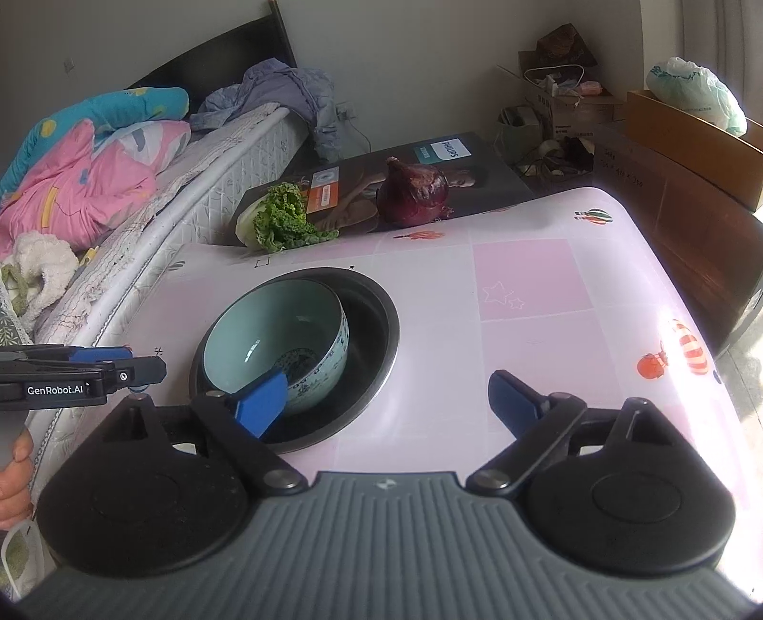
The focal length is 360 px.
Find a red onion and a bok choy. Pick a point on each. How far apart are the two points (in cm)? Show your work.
Red onion: at (415, 193), depth ≈ 43.9 cm
Bok choy: at (277, 222), depth ≈ 47.3 cm
Gap in the image plane ≈ 19.0 cm
Depth gap = 47.3 − 43.9 = 3.4 cm
Straight-line distance = √(gap in the image plane² + depth gap²) = √(19.0² + 3.4²) = 19.3 cm
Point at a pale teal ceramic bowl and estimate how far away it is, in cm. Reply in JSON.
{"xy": [267, 334], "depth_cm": 29.1}
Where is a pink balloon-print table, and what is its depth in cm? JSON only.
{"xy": [525, 286], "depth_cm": 30.0}
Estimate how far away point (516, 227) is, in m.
0.37
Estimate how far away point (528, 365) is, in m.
0.24
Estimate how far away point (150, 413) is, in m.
0.07
